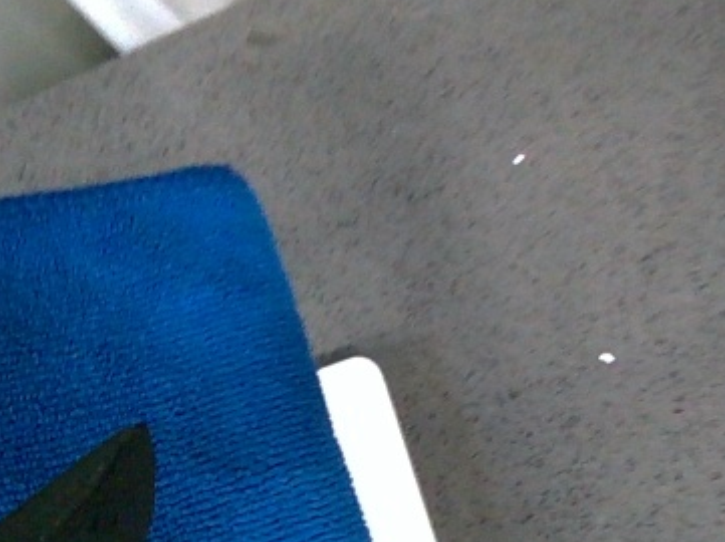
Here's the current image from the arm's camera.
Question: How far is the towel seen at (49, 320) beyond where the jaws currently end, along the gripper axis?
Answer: 8.3 cm.

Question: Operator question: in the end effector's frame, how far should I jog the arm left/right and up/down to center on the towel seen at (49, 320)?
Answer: 9.0 cm to the left, then 3.1 cm down.

